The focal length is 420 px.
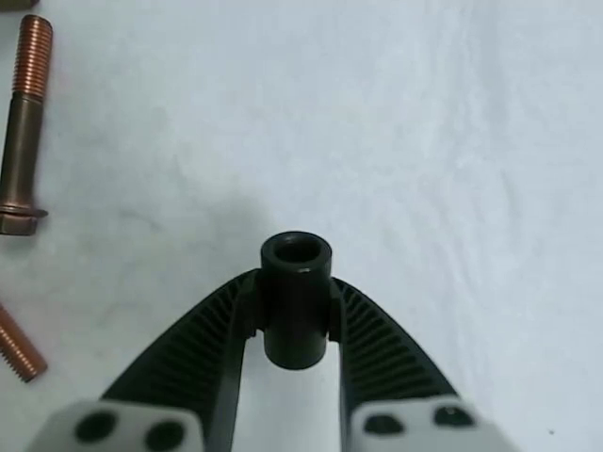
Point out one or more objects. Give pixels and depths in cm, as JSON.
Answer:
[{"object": "upright black sleeve", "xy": [295, 253], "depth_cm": 13.0}]

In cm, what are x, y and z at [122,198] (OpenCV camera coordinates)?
(-6.7, -1.0, 15.2)

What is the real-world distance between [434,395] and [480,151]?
0.094 meters

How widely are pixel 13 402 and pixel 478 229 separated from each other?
0.589ft

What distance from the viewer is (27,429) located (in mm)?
155

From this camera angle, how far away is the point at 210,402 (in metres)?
0.082

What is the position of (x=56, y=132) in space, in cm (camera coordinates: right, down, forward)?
(-9.1, -3.4, 15.3)

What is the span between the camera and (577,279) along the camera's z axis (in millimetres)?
148

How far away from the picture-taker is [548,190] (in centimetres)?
14.8

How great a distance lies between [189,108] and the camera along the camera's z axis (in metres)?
0.151

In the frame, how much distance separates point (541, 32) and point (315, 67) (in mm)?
79

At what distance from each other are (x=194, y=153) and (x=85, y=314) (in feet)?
0.230

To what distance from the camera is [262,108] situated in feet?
0.493

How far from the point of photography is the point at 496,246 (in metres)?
0.149

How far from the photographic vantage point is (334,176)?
150 millimetres
